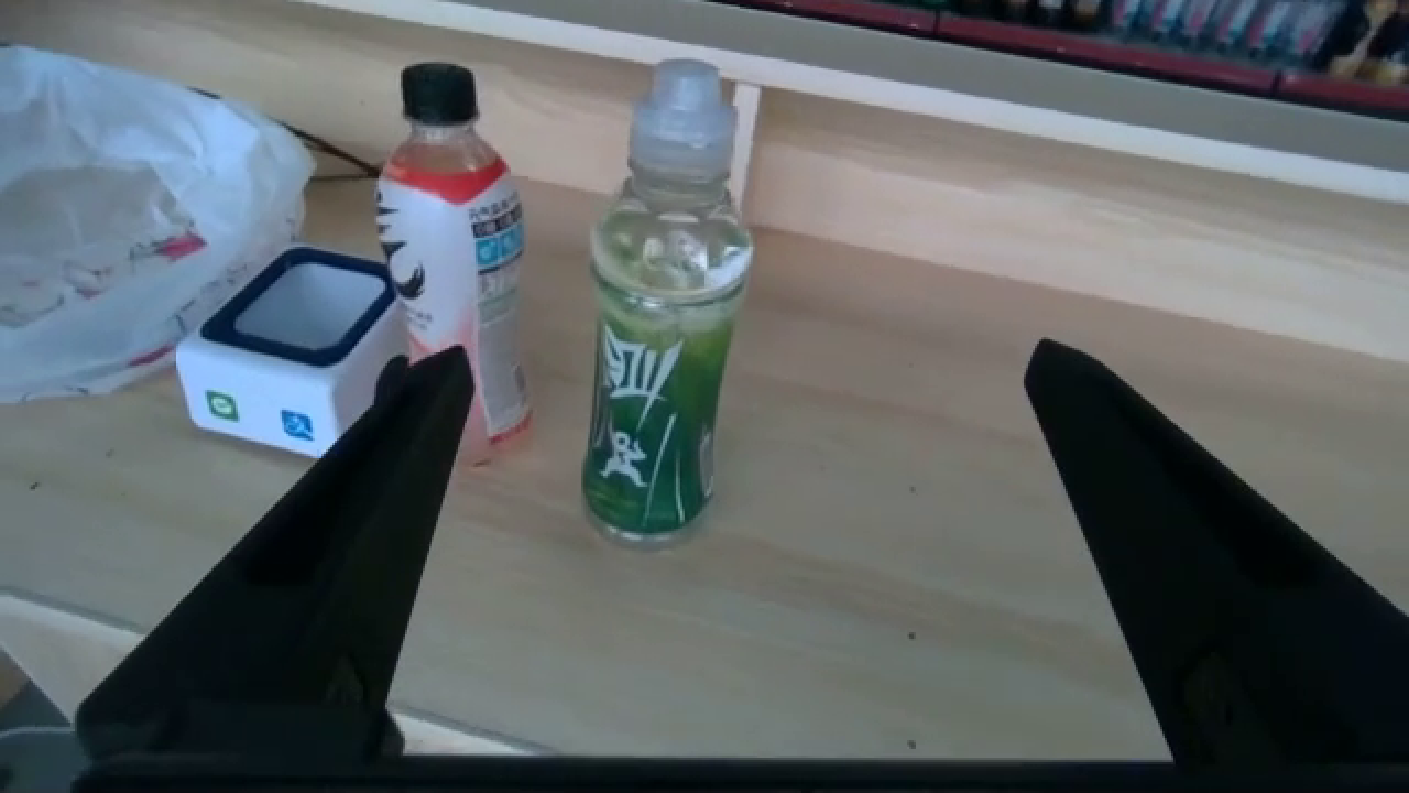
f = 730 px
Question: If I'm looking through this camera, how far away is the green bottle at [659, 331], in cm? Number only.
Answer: 29.0

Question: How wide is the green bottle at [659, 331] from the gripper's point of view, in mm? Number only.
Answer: 57

